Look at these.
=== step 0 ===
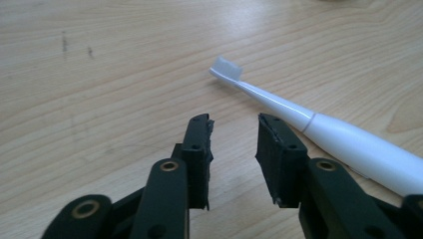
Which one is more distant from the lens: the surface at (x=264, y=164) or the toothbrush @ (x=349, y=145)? The toothbrush @ (x=349, y=145), by depth.
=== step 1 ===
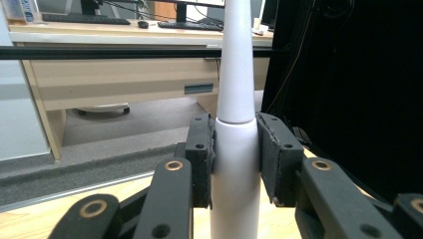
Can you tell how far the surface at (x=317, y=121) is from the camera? Roughly 1361 mm from the viewpoint.
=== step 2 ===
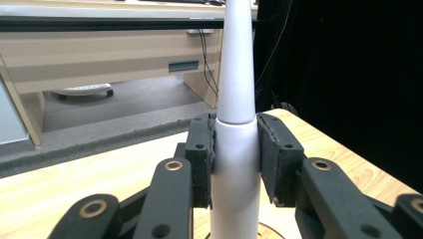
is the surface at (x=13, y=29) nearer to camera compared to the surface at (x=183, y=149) No.
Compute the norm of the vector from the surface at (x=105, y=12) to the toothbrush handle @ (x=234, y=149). roughly 1123 mm
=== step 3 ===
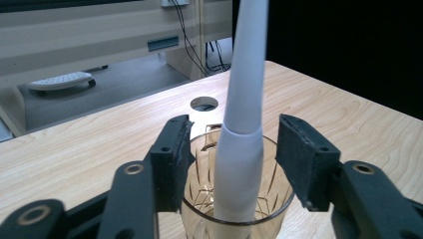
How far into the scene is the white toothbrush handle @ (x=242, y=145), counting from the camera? Estimated at 85 mm.
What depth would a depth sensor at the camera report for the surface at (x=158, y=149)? That's 73 mm.
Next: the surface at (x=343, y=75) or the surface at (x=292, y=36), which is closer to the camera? The surface at (x=343, y=75) is closest.
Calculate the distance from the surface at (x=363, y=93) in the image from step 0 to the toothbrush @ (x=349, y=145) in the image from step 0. About 64 mm, straight-line.
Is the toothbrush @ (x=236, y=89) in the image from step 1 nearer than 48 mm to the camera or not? No.
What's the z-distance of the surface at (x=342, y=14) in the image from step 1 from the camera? I'd say 1095 mm.
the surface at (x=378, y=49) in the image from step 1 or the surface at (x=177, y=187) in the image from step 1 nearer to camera The surface at (x=177, y=187) in the image from step 1 is the nearer one.
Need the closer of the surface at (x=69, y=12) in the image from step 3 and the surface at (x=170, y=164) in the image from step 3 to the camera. That's the surface at (x=170, y=164) in the image from step 3.
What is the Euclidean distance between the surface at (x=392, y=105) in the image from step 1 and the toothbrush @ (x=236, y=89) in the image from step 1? Close to 1186 mm.
